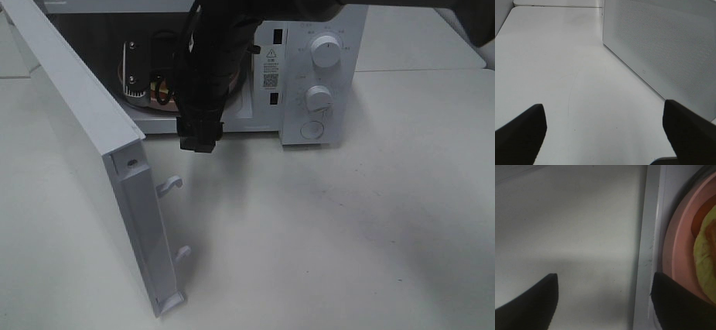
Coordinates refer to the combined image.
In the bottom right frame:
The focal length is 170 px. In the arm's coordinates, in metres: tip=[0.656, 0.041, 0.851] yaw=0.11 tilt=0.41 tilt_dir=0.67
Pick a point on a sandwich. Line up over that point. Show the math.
Sandwich: at (706, 258)
Where the gripper would land: (575, 253)
Error right in the image ≈ 0.135 m
Error up in the image ≈ 0.000 m
Image right, in the arm's axes = (cos(yaw), sin(yaw)) = (cos(0.11), sin(0.11)) = (0.994, 0.110)
Image up, in the arm's axes = (-sin(yaw), cos(yaw)) = (-0.110, 0.994)
Move = error right · image right + error up · image up = 0.135 · (0.994, 0.110) + 0.000 · (-0.110, 0.994) = (0.134, 0.015) m
Target = tip + move = (0.656, 0.041) + (0.134, 0.015) = (0.790, 0.056) m
Distance to move = √(0.134² + 0.015²) = 0.135 m
Lined up already (within 0.02 m)? 0.135 ≥ 0.02, so no
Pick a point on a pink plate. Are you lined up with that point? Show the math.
Pink plate: at (678, 254)
Where the gripper would land: (575, 253)
Error right in the image ≈ 0.108 m
Error up in the image ≈ 0.003 m
Image right, in the arm's axes = (cos(yaw), sin(yaw)) = (cos(0.11), sin(0.11)) = (0.994, 0.110)
Image up, in the arm's axes = (-sin(yaw), cos(yaw)) = (-0.110, 0.994)
Move = error right · image right + error up · image up = 0.108 · (0.994, 0.110) + 0.003 · (-0.110, 0.994) = (0.107, 0.015) m
Target = tip + move = (0.656, 0.041) + (0.107, 0.015) = (0.763, 0.056) m
Distance to move = √(0.107² + 0.015²) = 0.108 m
Lined up (within 0.02 m)? 0.108 ≥ 0.02, so no
